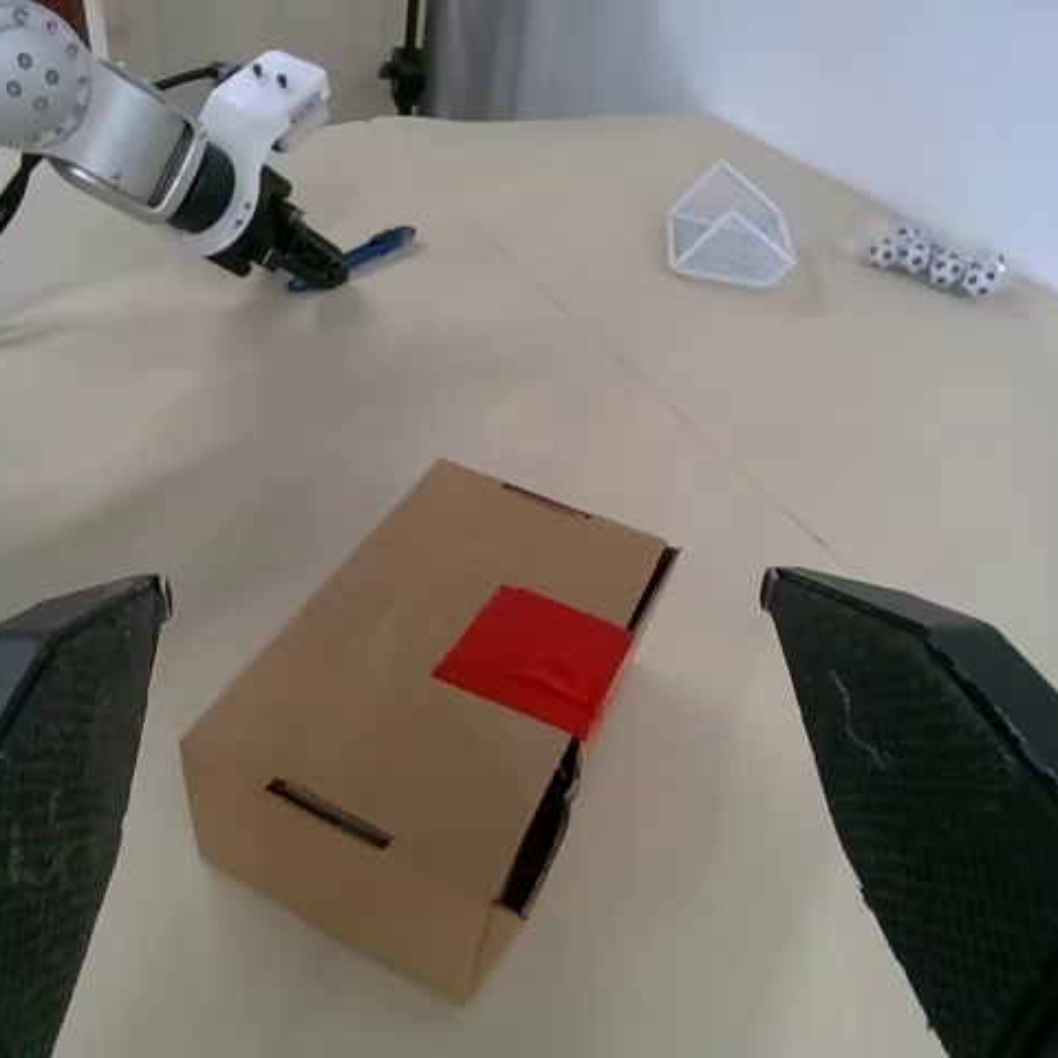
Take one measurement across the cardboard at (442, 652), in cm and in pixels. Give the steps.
Actual size: about 15.5 cm
Opposite edges: (309, 919), (524, 489)
Apparent size = sqrt((524 - 309)^2 + (919 - 489)^2) = 481 px
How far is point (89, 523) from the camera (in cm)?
36.2
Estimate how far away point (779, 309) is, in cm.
56.8
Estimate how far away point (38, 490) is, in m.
0.378
